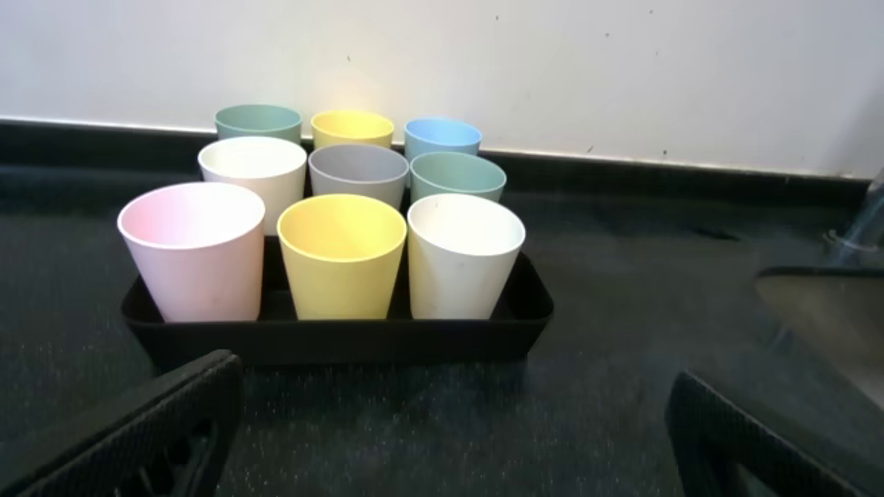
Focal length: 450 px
If a divider were set up midway between the white cup at 466,256 and the pink cup at 195,249, which compartment would the white cup at 466,256 end up in, from the camera's view: left or right?
right
Horizontally speaking, is the pink cup at 195,249 between the white cup at 466,256 and the left edge of the image?
yes
